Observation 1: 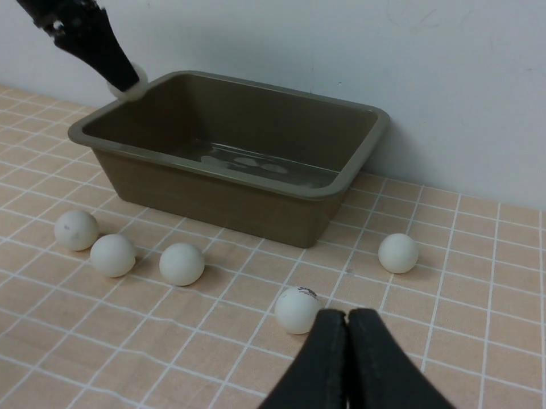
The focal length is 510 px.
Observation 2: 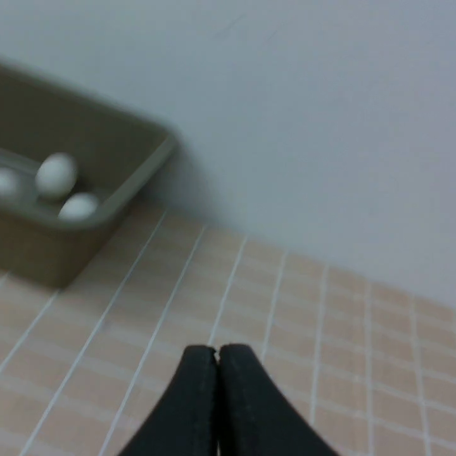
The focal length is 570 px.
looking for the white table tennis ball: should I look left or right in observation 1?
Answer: right
